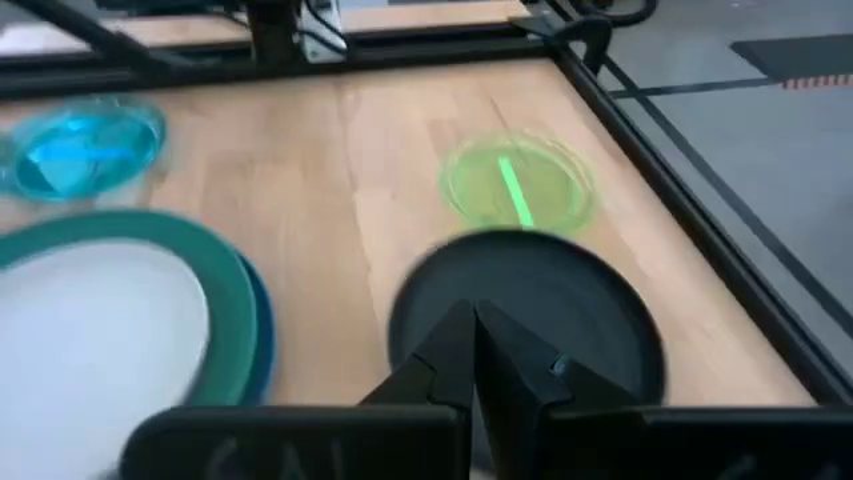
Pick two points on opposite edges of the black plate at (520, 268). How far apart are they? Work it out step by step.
Actual size ~ 18.6 cm
Edges: (402, 290), (655, 328)
Size in pixels = sqrt((655 - 402)**2 + (328 - 290)**2) = 256 px
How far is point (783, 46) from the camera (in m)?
2.542
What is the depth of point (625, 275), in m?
0.371
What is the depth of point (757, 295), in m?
0.345
